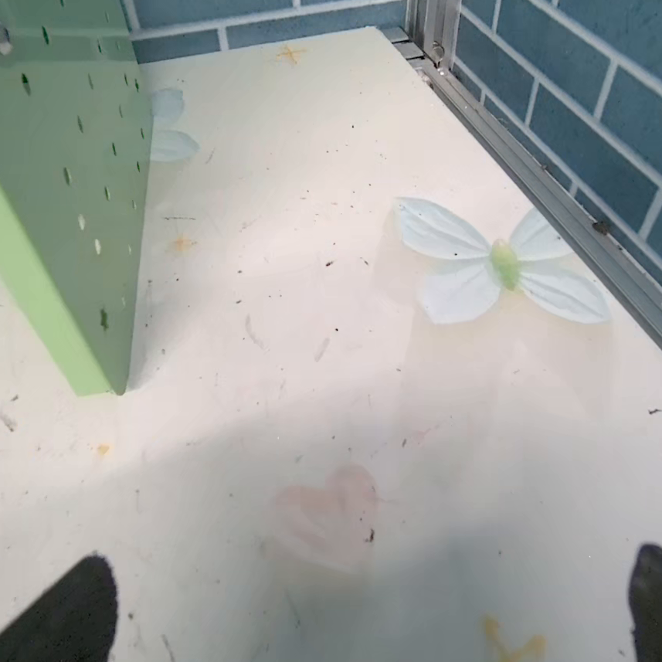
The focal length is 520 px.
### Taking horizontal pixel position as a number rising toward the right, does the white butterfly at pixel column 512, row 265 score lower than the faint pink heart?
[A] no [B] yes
[A]

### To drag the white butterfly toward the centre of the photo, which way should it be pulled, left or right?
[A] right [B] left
[B]

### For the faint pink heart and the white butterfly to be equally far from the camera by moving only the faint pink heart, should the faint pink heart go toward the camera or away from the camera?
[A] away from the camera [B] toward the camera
[A]

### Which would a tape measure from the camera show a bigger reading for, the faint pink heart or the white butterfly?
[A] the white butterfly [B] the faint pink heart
[A]

